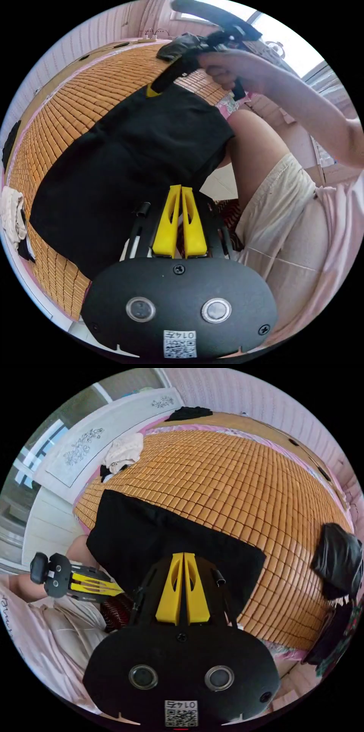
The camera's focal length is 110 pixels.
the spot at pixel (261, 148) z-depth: 216 mm
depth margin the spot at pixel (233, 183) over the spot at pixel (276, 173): 725 mm
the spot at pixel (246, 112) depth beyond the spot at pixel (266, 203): 93 mm
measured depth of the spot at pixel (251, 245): 183 mm
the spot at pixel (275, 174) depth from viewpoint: 180 mm
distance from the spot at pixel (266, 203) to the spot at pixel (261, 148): 137 mm
